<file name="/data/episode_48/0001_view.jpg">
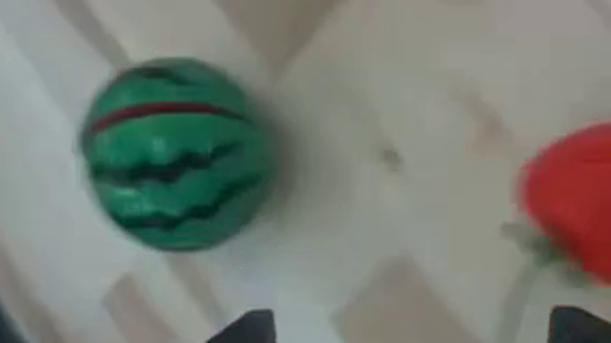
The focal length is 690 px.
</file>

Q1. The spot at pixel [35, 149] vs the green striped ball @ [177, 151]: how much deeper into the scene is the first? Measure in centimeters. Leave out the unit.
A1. 11.5

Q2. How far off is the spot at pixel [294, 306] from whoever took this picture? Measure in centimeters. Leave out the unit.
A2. 24.3

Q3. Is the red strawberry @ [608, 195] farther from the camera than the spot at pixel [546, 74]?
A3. No

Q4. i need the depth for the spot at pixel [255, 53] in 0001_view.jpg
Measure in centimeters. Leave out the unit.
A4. 24.9

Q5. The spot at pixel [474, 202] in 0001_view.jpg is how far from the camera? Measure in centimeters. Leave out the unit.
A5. 20.6

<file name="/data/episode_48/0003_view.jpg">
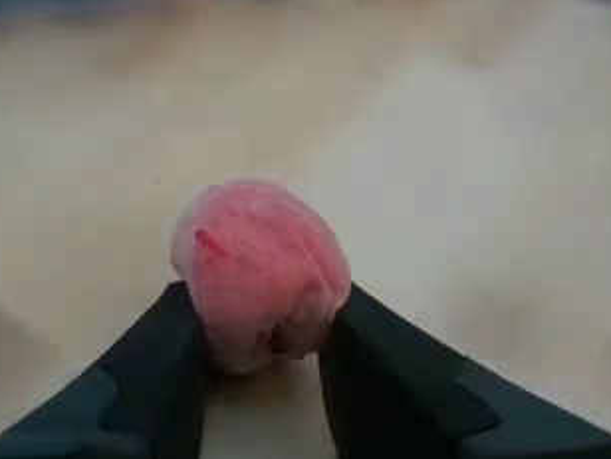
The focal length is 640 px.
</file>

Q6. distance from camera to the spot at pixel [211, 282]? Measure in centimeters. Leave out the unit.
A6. 8.2

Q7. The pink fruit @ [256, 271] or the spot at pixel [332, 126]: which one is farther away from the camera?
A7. spot at pixel [332, 126]

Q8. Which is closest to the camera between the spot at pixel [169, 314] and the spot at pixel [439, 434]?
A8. spot at pixel [439, 434]

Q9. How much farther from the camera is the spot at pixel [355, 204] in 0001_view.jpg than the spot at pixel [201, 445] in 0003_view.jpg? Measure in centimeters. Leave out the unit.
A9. 13.7

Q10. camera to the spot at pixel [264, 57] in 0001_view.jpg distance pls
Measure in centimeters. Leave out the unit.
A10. 24.7

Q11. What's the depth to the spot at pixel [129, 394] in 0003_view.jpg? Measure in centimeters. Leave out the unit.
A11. 6.6

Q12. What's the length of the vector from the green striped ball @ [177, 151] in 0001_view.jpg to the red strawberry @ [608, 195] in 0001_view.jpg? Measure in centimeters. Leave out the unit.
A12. 11.6

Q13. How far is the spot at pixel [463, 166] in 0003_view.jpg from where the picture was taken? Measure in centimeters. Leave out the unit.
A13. 16.6

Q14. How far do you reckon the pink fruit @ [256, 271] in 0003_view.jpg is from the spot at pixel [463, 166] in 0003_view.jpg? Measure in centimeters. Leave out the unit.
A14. 9.7

